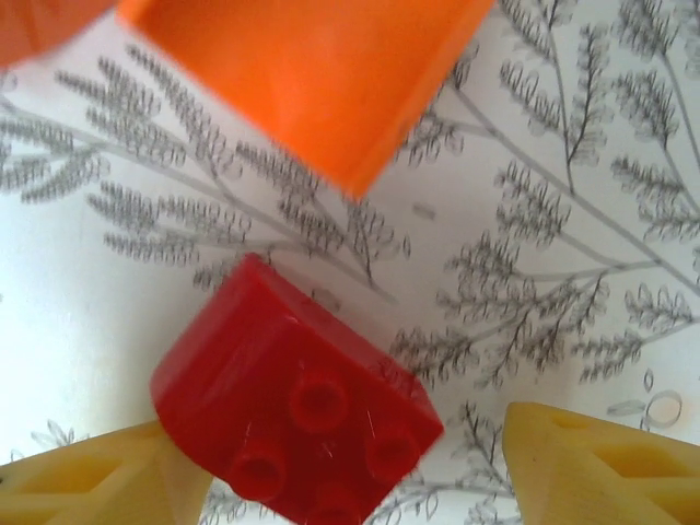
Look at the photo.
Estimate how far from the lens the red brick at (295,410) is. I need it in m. 0.069 m.
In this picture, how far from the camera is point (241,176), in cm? 8.3 cm.
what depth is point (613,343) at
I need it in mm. 97 mm.
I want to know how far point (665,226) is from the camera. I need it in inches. 3.7 in.
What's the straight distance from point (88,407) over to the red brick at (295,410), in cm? 5.1 cm.
